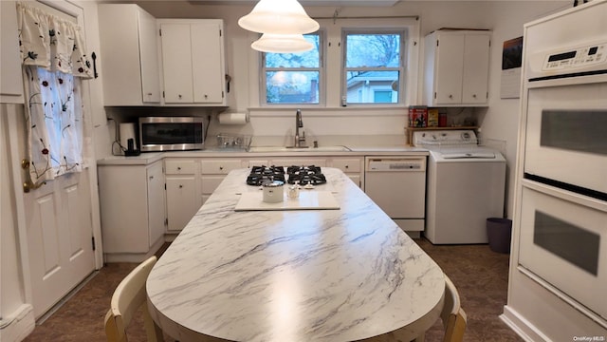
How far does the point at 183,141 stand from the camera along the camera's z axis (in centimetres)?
411

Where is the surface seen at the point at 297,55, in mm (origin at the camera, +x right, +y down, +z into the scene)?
(-70, -1302, 4551)

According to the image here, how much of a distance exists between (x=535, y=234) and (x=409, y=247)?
1.29 meters

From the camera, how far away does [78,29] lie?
2895 millimetres

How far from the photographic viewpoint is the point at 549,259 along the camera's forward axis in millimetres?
2088

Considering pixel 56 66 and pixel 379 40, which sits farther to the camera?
pixel 379 40

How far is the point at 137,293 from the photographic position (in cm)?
118

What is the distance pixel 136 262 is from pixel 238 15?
2.71 m

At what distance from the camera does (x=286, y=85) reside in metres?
4.60

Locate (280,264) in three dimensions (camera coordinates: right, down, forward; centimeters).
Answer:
(-7, 27, 117)

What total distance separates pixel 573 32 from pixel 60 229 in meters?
3.25

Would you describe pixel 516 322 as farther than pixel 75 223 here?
No

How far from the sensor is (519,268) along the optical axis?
2350mm

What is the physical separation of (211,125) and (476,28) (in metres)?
3.02

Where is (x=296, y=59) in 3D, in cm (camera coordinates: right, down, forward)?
(-8, -126, 455)

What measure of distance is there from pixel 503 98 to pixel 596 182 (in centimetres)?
249

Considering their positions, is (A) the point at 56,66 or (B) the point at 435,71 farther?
(B) the point at 435,71

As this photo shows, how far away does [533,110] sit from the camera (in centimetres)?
220

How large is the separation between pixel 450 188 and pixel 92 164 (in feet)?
10.3

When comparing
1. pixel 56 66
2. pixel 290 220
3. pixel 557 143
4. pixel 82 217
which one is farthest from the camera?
pixel 82 217

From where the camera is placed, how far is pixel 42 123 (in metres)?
2.44

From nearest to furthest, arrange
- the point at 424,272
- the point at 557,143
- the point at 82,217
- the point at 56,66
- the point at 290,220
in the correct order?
1. the point at 424,272
2. the point at 290,220
3. the point at 557,143
4. the point at 56,66
5. the point at 82,217

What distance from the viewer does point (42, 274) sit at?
254 centimetres
